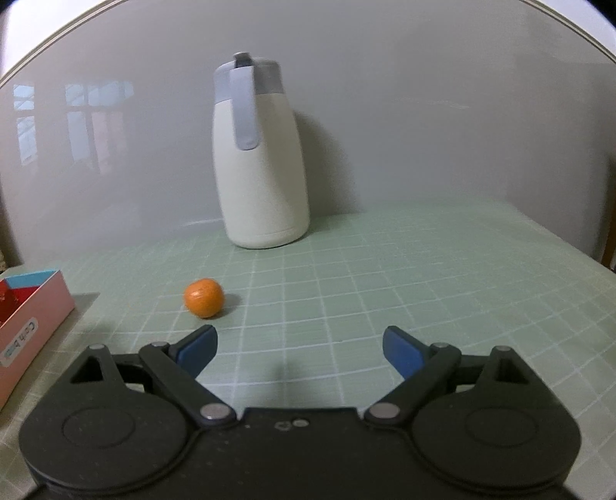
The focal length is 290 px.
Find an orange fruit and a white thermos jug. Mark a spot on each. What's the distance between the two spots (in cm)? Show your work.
Orange fruit: pixel (204, 295), depth ≈ 24.6 cm
White thermos jug: pixel (255, 139), depth ≈ 28.4 cm
Gap across the image ≈ 16.5 cm
Depth gap = 28.4 - 24.6 = 3.8 cm
Total distance = √(gap across the image² + depth gap²) = √(16.5² + 3.8²) = 16.9 cm
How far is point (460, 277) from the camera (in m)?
0.270
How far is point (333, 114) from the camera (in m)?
0.426
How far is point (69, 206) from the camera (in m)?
0.473
